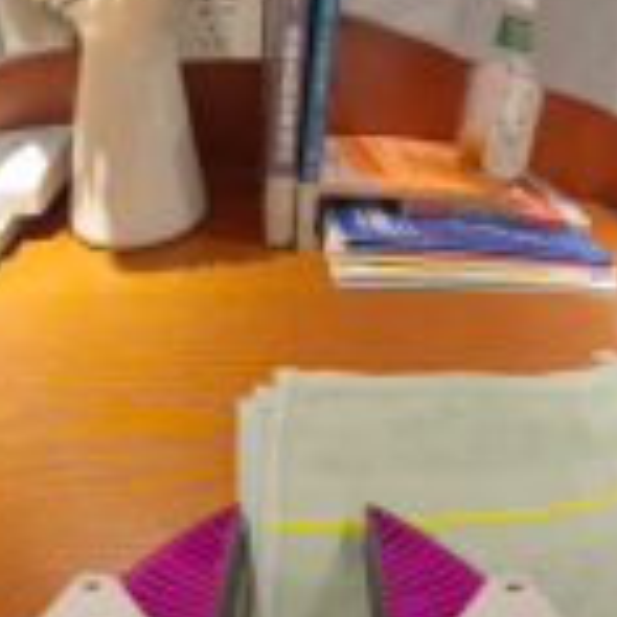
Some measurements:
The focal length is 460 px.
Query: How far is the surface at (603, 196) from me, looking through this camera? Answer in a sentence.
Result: Seen from the camera, the surface at (603, 196) lies at a depth of 22.6 inches.
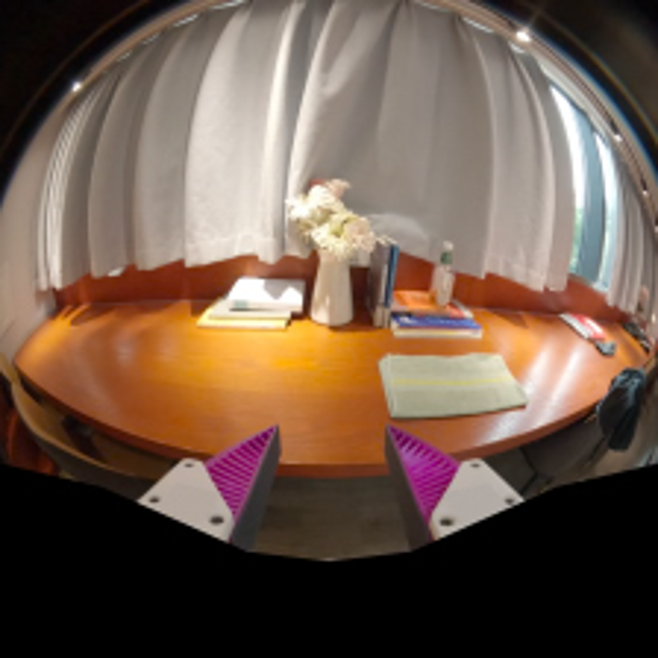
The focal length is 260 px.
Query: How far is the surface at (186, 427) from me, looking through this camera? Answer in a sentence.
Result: Seen from the camera, the surface at (186, 427) lies at a depth of 15.4 inches.
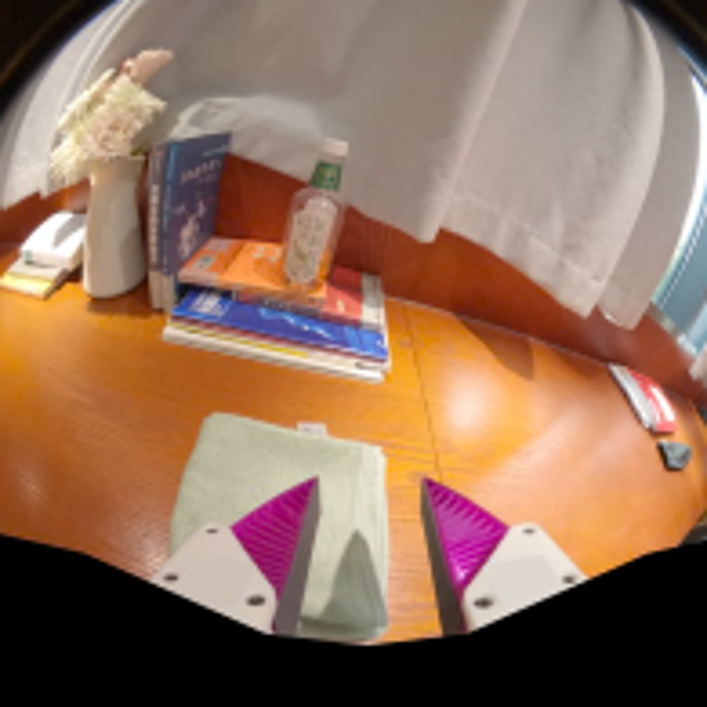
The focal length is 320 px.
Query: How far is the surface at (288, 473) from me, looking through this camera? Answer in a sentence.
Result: Seen from the camera, the surface at (288, 473) lies at a depth of 10.4 inches.
